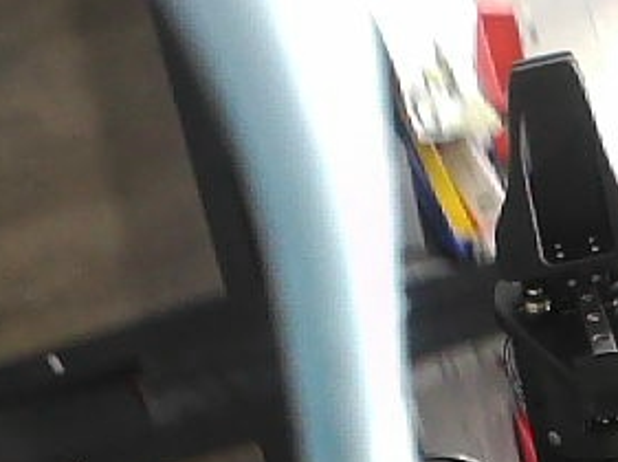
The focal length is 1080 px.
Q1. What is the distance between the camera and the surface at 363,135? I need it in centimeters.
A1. Looks like 8.7 cm.

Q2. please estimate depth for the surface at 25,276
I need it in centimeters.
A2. The camera is 131.6 cm from the surface at 25,276.

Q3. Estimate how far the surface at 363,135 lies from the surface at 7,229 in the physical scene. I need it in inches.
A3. 50.6 in

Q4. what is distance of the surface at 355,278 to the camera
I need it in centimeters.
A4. Somewhere near 7.3 cm.

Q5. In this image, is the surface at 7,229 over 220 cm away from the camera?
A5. No.

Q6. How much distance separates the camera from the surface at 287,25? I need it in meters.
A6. It's roughly 0.083 m from the lens.

